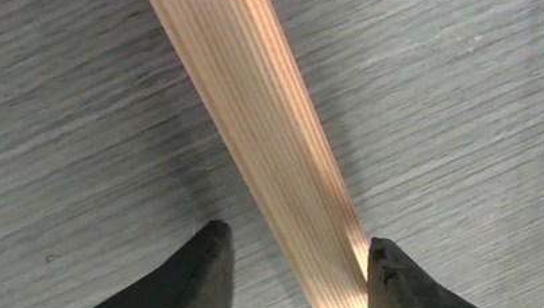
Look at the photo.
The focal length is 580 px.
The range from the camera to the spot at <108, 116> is 13.5 cm.
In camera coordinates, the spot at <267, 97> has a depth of 11.8 cm.
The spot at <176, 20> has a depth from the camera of 10.8 cm.
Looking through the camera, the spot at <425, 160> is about 15.6 cm away.
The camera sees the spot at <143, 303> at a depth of 9.6 cm.
